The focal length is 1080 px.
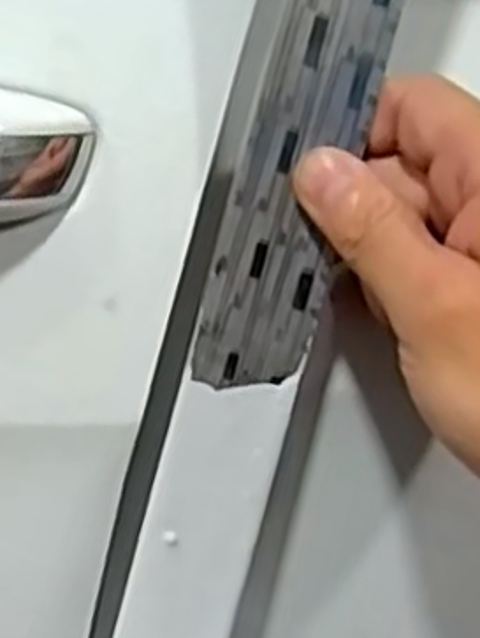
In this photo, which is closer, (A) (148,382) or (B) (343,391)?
(A) (148,382)

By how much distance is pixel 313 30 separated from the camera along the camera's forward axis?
0.280m

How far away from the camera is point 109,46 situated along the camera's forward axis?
0.287 meters

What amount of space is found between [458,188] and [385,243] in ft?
0.074

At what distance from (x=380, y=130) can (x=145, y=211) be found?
0.067 meters

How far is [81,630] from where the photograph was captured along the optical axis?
0.317 meters

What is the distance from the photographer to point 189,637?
0.315 meters

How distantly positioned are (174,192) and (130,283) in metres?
0.028

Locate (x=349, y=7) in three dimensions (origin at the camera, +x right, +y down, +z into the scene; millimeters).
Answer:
(29, -82, 280)

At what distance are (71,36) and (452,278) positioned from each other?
120 millimetres

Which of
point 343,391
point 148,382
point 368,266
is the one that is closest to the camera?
point 368,266

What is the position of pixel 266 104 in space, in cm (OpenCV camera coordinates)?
(0.7, -5.7, 28.2)

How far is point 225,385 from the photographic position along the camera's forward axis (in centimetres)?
30.1

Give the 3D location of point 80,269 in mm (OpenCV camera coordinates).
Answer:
(-43, -13, 291)

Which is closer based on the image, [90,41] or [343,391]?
[90,41]

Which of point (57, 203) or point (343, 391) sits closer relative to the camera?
point (57, 203)

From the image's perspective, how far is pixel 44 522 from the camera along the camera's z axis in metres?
0.319

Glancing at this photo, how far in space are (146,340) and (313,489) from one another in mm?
81

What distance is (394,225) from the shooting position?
26.9cm

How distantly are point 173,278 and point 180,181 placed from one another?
27 millimetres

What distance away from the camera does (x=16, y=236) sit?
0.940 ft

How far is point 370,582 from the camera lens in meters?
0.356

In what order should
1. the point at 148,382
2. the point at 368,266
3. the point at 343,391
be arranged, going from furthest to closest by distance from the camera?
the point at 343,391 → the point at 148,382 → the point at 368,266
